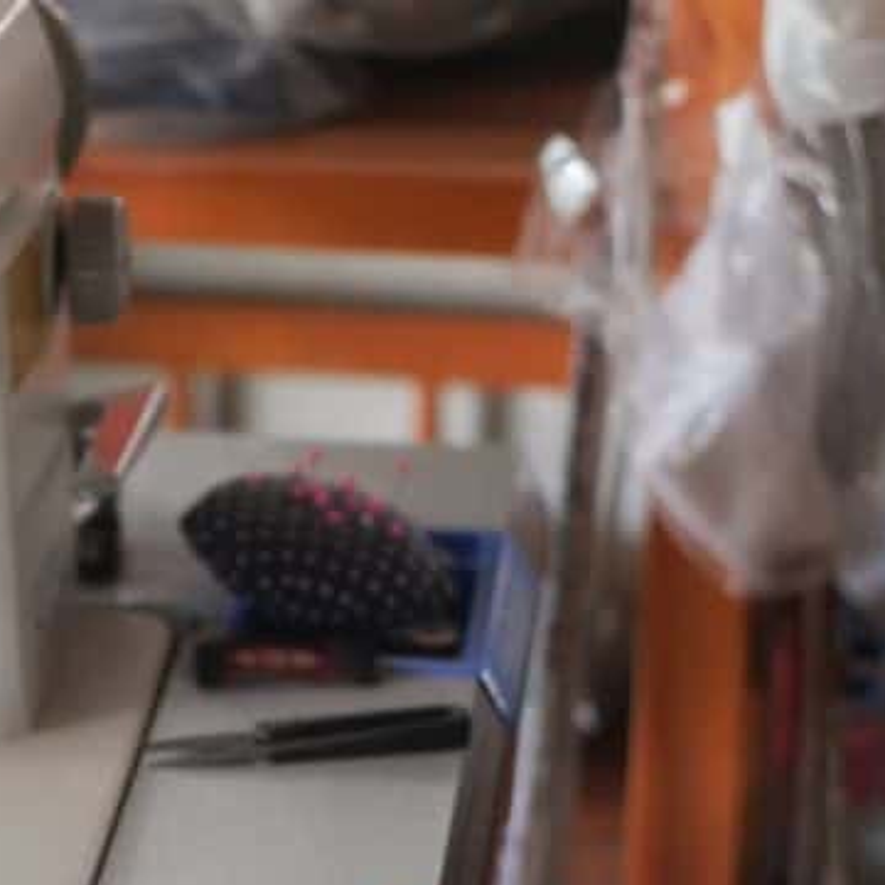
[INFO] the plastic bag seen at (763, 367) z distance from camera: 2.13 metres
